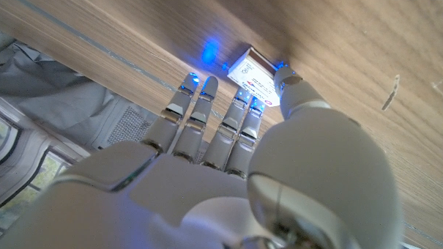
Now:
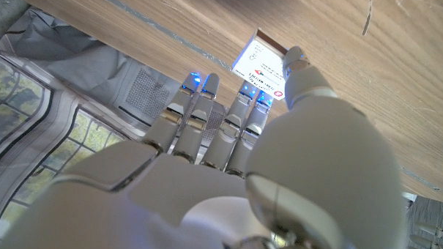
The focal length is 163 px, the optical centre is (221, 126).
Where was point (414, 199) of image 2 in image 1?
out of view
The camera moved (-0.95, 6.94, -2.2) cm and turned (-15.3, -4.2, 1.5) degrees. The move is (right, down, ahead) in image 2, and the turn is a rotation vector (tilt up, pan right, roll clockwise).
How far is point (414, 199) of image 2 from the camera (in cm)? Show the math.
Match in image 1: out of view, so can't triangulate
Depth by eye ≈ 75.6 cm
